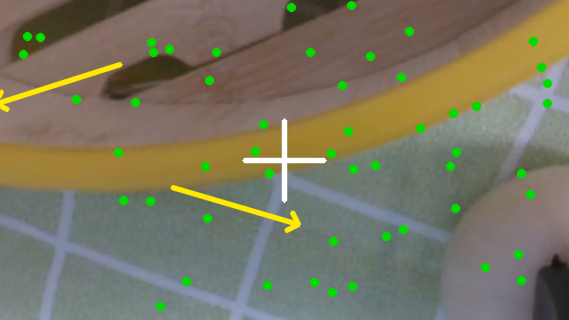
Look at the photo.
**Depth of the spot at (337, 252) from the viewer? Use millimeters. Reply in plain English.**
By my estimate, the spot at (337, 252) is 156 mm from the camera.

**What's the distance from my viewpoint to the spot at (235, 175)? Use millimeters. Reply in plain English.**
The image puts the spot at (235, 175) at a depth of 87 mm.

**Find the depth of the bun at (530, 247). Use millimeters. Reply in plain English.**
By my estimate, the bun at (530, 247) is 113 mm from the camera.

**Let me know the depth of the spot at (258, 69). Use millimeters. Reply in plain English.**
The depth of the spot at (258, 69) is 116 mm.

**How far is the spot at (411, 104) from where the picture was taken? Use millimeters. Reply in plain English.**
The camera sees the spot at (411, 104) at a depth of 77 mm.

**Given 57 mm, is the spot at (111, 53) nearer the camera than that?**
No

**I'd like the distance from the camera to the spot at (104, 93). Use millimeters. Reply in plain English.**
Measured from the camera, the spot at (104, 93) is 125 mm away.

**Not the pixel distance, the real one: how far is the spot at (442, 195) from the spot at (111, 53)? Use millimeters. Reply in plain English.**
The 3D distance between the spot at (442, 195) and the spot at (111, 53) comes to 77 mm.

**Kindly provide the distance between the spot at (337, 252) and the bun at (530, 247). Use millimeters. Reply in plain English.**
Between the spot at (337, 252) and the bun at (530, 247), the distance is 54 mm.

